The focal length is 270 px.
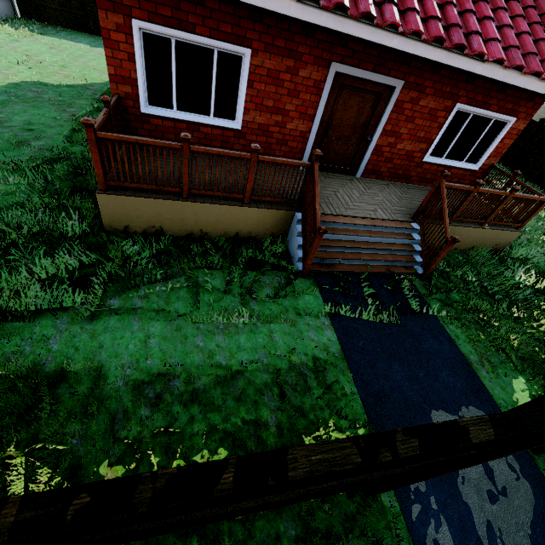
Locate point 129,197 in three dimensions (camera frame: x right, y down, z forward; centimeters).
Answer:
(-243, -126, 462)

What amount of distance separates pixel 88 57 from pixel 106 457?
1698 cm

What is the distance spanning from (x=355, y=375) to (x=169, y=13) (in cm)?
656

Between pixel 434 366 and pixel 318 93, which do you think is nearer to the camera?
pixel 434 366

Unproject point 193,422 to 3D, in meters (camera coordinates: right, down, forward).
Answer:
(-0.91, 1.73, 3.14)

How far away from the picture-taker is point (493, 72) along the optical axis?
5.57 metres

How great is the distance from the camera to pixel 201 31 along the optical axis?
4.78m

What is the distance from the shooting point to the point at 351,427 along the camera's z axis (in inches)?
137

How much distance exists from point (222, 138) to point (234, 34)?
1808 mm

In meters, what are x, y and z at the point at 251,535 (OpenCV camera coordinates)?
(-0.20, 2.53, 2.62)

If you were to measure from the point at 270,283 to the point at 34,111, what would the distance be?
8626 millimetres

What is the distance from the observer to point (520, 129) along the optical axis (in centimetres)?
732

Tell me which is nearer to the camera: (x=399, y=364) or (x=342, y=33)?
(x=399, y=364)

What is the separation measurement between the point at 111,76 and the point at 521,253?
1084cm

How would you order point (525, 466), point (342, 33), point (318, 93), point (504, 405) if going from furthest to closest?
point (318, 93), point (342, 33), point (504, 405), point (525, 466)

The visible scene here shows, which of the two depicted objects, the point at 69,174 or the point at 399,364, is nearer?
the point at 399,364

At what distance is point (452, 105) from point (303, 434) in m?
7.84

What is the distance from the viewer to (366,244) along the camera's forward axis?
577 centimetres

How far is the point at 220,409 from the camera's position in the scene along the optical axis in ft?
10.8

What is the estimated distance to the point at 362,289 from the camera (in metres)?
5.36

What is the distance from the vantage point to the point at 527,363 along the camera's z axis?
16.2ft

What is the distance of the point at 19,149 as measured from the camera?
6.22 m

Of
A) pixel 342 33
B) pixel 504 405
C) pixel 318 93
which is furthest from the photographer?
pixel 318 93
